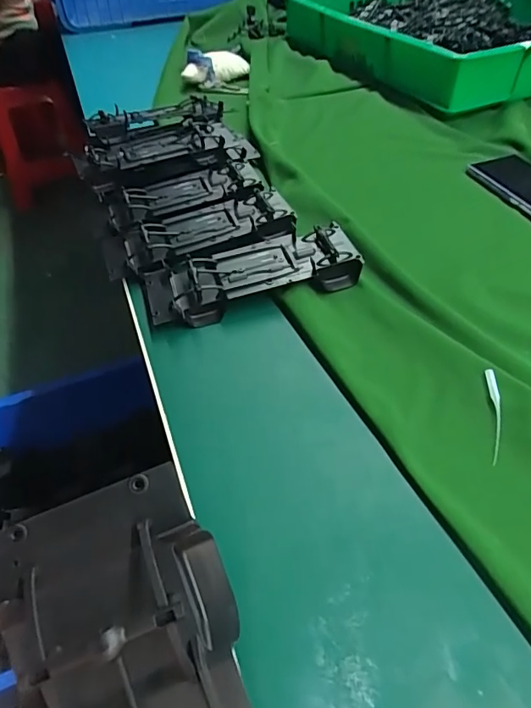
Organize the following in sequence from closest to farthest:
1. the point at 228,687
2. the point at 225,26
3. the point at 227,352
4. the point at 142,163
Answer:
1. the point at 228,687
2. the point at 227,352
3. the point at 142,163
4. the point at 225,26

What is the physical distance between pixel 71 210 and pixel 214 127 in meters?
1.263

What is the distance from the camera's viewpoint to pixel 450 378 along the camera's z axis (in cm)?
36.3

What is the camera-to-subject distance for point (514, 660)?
0.258 meters

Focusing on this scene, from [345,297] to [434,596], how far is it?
248mm

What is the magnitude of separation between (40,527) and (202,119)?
576mm

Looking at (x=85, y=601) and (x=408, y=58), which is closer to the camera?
(x=85, y=601)

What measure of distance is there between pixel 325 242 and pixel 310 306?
6.6 cm

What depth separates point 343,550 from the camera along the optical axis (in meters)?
0.296

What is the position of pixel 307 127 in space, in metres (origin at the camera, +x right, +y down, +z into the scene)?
(0.060, -0.320, 0.677)

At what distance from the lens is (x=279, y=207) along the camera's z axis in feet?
1.647

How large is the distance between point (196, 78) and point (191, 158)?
0.325 meters

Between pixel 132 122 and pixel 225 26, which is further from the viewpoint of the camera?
pixel 225 26

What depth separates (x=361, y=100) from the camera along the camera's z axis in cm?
72.3

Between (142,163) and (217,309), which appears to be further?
(142,163)

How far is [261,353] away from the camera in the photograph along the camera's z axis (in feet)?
1.329

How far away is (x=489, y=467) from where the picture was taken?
0.323 meters

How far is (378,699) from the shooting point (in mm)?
251

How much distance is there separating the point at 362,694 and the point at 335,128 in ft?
2.090

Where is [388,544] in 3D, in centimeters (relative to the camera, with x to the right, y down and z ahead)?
(7.2, 11.2, 29.8)

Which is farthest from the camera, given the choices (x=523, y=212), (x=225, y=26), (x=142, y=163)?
(x=225, y=26)

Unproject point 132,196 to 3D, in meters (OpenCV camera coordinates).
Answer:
(-0.148, -0.175, 0.535)

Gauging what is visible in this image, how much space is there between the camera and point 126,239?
504mm
